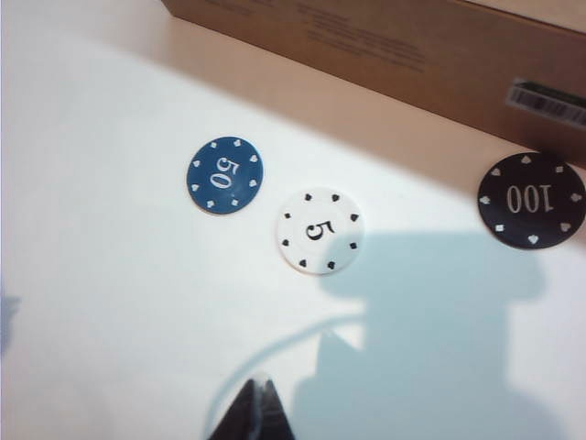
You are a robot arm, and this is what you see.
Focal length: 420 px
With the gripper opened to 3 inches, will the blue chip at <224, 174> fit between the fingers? yes
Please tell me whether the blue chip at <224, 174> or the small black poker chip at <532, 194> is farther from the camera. blue chip
